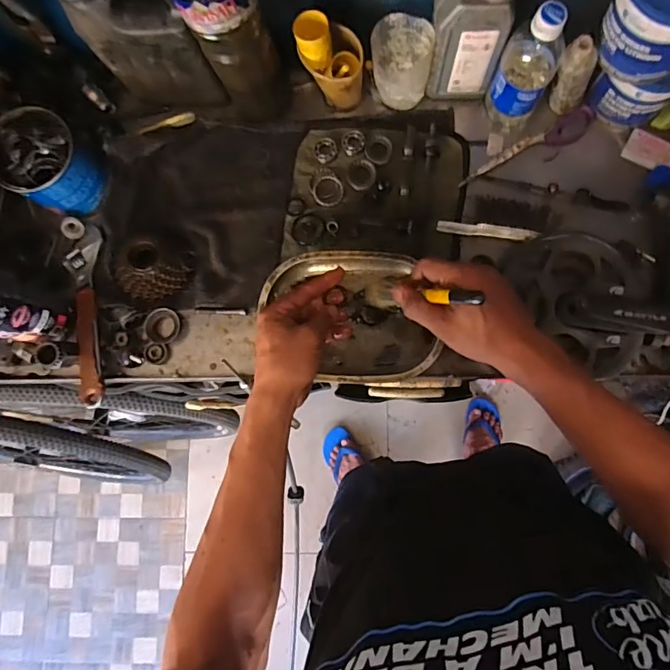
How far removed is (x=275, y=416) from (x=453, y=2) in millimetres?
453

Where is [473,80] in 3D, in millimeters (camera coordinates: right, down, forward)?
(176, -321, 578)

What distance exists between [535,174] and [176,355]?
52.3cm

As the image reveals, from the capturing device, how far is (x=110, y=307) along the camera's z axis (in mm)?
619

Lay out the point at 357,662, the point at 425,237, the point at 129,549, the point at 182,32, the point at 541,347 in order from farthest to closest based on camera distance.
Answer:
the point at 129,549
the point at 425,237
the point at 182,32
the point at 541,347
the point at 357,662

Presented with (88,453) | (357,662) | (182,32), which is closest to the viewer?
(357,662)

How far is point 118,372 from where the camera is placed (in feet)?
2.02

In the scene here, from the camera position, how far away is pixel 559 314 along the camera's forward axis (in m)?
0.52

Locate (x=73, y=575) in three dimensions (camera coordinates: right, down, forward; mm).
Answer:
(-768, 710, 1451)

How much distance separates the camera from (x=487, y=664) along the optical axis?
0.23 m

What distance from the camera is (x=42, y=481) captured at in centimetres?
151.0

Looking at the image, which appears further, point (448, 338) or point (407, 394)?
point (407, 394)

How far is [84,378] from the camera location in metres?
0.59

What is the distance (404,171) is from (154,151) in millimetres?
331

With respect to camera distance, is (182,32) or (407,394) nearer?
(182,32)

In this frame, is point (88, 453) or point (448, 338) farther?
point (88, 453)

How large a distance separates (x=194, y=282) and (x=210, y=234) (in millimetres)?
68

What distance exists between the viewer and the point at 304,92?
650mm

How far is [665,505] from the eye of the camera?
0.35 meters

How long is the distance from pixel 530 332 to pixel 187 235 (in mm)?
443

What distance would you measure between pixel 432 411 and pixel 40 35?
1170mm

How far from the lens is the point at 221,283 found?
1.999ft

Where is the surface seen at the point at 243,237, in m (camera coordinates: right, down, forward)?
(-0.118, -0.128, 0.621)
